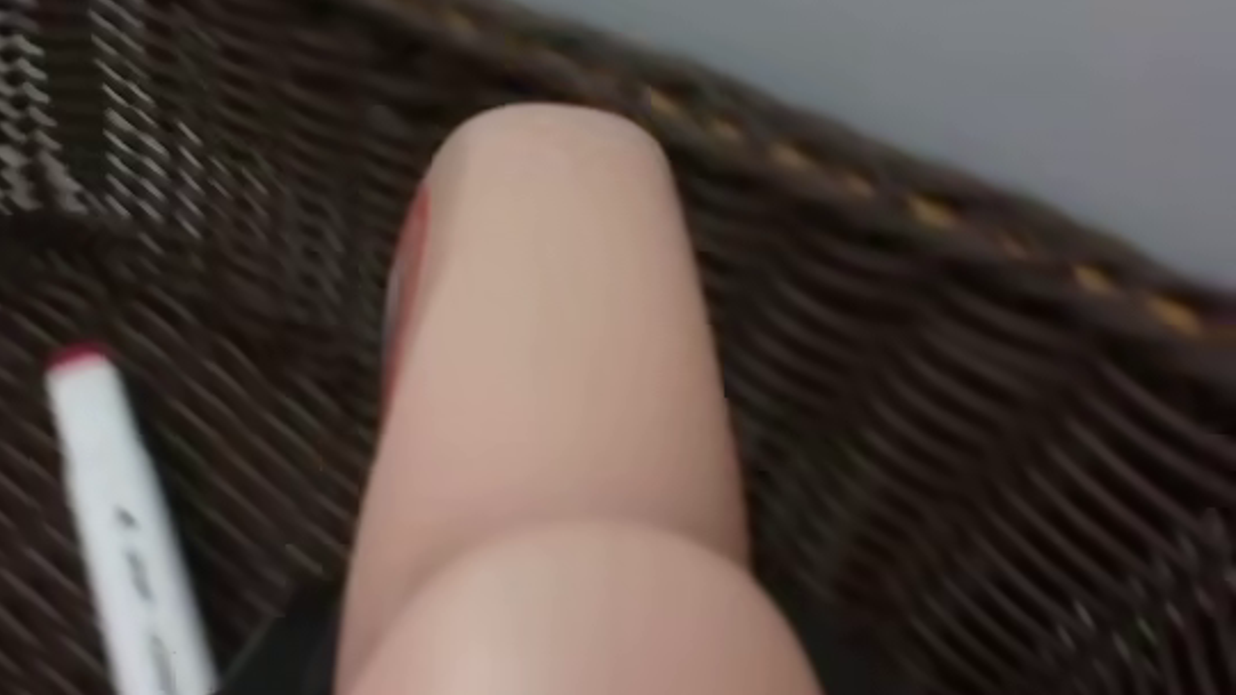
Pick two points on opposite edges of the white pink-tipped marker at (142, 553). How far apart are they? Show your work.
Physical size: about 1.7 cm
Opposite edges: (85, 567), (178, 545)
Size in the image = sqrt((178 - 85)^2 + (567 - 545)^2) = 96 px
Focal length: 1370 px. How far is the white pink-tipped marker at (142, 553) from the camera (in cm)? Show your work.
Distance = focal length * physical size / size in the image = 1370 * 1.7 / 96 = 24.3 cm
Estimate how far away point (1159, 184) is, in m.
0.198
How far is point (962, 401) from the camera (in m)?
0.210
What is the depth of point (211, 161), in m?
0.280
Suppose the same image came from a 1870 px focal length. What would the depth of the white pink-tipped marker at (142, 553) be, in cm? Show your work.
Distance = focal length * physical size / size in the image = 1870 * 1.7 / 96 = 33.1 cm
